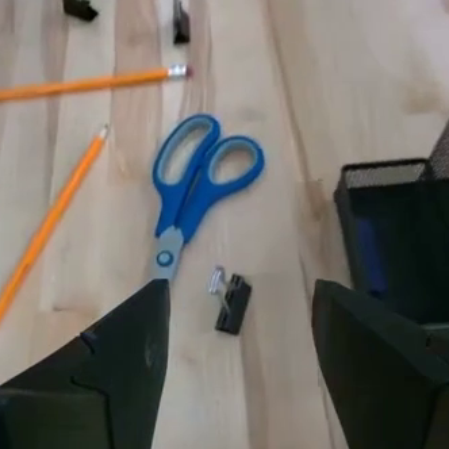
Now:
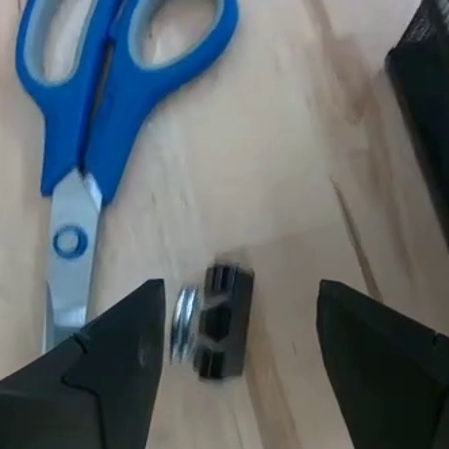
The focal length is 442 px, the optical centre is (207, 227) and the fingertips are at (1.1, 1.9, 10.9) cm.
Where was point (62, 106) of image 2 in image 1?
[172, 195]
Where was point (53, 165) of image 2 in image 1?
[162, 222]
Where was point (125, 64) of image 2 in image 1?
[205, 179]
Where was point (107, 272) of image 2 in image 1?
[181, 275]
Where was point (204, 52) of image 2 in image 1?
[245, 179]
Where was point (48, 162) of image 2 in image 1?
[160, 221]
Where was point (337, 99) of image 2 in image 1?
[307, 210]
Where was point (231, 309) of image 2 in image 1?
[236, 295]
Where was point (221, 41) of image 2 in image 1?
[253, 175]
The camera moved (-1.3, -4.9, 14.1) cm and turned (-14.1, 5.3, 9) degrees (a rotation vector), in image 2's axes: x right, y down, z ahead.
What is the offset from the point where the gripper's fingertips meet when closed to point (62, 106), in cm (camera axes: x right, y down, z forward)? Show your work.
In image 1: (172, 195)
Lens distortion: small
Corrected for the turn = (172, 195) rotated by (14.1, -5.3, -9) degrees = (114, 90)
Disparity in x = 114 − 62 = 52 px
Pixels from centre = 114 − 207 = -93 px
Depth = (focal length × move right − pixels from centre × move ahead) ÷ disparity = (442 × (-1.3) − (-93) × 14.1) ÷ 52 = (-574.6 − (-1311.3)) ÷ 52 = 736.7 ÷ 52 = 14.2 cm
Right of the camera = (x − centre x) × depth ÷ focal length = (62 − 207) × 14.2 ÷ 442 = -4.7 cm
Down from the camera = (y − centre y) × depth ÷ focal length = (106 − 227) × 14.2 ÷ 442 = -3.9 cm
Offset = (right, down, depth) − fingertips = (-4.7, -3.9, 14.2) − (1.1, 1.9, 10.9) = (-5.8, -5.8, 3.3) cm
Is that point where the fingertips would close? no
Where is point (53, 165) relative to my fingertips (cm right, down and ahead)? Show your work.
In image 1: (162, 222)
Lens distortion: small
Corrected for the turn = (162, 222) rotated by (14.1, -5.3, -9) degrees = (109, 121)
Disparity in x = 109 − 53 = 56 px
Pixels from centre = 109 − 207 = -98 px
Depth = (focal length × move right − pixels from centre × move ahead) ÷ disparity = (442 × (-1.3) − (-98) × 14.1) ÷ 56 = (-574.6 − (-1381.8)) ÷ 56 = 807.2 ÷ 56 = 14.4 cm
Right of the camera = (x − centre x) × depth ÷ focal length = (53 − 207) × 14.4 ÷ 442 = -5.0 cm
Down from the camera = (y − centre y) × depth ÷ focal length = (165 − 227) × 14.4 ÷ 442 = -2.0 cm
Offset = (right, down, depth) − fingertips = (-5.0, -2.0, 14.4) − (1.1, 1.9, 10.9) = (-6.1, -3.9, 3.5) cm
Is that point where the fingertips would close? no
